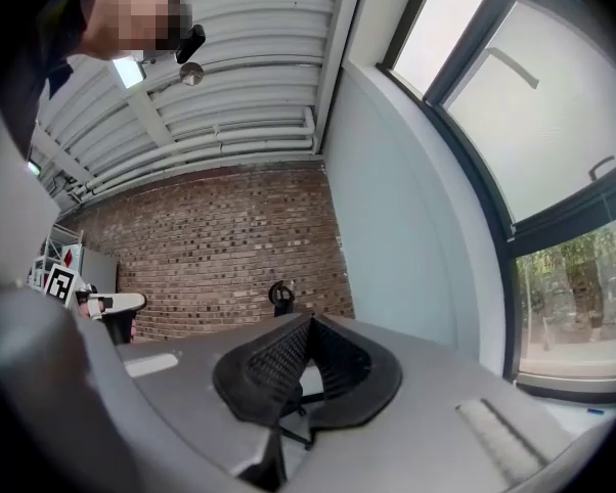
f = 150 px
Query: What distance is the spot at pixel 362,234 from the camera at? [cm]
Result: 104.9 cm
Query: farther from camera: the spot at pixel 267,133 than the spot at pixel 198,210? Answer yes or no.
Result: no
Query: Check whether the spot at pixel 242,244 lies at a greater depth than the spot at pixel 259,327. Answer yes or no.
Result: yes
